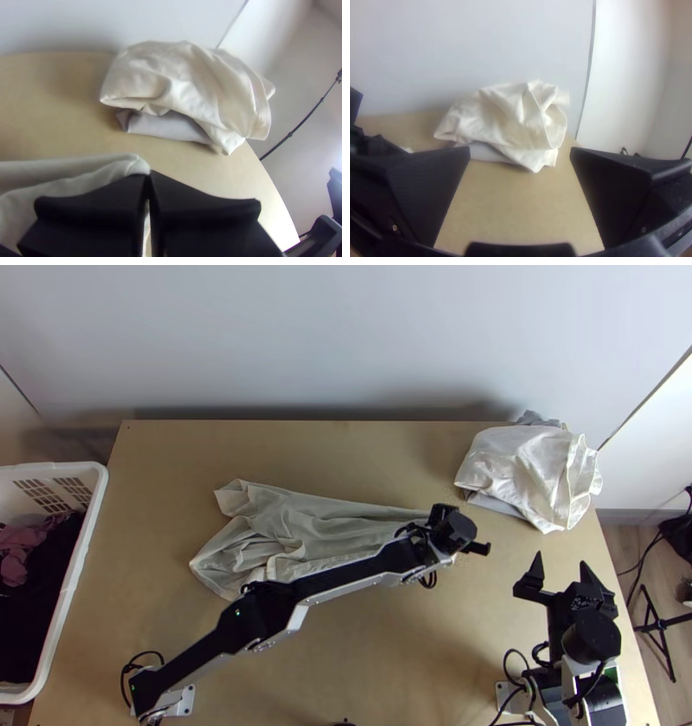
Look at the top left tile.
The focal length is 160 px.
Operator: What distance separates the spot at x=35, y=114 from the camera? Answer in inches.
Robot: 6.4 in
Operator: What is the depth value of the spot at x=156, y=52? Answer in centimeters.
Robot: 21.5 cm
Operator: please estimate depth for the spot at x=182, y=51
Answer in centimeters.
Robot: 21.5 cm
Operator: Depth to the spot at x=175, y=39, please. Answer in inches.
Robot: 23.0 in
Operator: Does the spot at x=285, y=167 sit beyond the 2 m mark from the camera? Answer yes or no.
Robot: No
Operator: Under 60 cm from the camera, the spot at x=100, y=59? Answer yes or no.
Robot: Yes
